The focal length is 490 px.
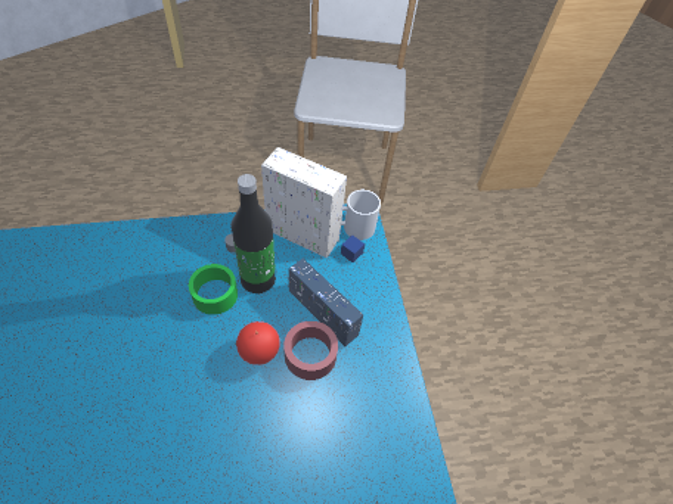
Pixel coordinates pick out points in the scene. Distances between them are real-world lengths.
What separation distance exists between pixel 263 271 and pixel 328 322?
163mm

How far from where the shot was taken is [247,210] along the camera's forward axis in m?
0.850

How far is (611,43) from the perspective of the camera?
72.06 inches

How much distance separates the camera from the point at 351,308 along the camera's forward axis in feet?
3.042

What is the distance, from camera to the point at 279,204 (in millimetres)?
1036

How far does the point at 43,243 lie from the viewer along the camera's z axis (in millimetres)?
1071

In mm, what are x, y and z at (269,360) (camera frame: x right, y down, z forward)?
(-126, 204, 911)

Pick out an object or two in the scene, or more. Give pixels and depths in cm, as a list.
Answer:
- box (303, 201): 99.0 cm
- bottle (253, 239): 88.4 cm
- mug (357, 221): 108.8 cm

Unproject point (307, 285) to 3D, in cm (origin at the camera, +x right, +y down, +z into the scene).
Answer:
(-5.6, 6.5, 95.1)

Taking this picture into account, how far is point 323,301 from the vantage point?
0.932m

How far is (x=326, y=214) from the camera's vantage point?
98.4 cm

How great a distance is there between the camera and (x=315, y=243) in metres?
1.081

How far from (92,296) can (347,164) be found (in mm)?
1645

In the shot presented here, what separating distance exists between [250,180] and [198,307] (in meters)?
0.321

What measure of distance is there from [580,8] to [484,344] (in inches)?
48.37
